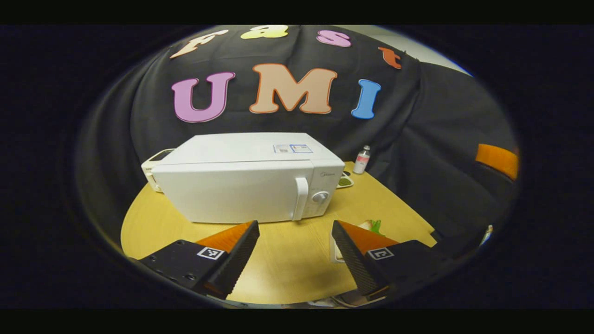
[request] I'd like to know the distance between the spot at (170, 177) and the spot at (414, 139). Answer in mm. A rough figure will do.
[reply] about 996mm
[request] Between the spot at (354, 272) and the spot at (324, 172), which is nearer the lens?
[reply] the spot at (354, 272)
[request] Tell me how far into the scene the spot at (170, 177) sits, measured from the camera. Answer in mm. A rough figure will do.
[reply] about 213mm
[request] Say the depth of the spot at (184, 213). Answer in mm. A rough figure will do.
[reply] about 282mm
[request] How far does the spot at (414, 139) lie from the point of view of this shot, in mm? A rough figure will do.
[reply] about 608mm
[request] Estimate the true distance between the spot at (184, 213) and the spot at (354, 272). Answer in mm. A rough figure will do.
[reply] about 389mm
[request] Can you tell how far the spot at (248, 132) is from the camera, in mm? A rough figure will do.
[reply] about 581mm
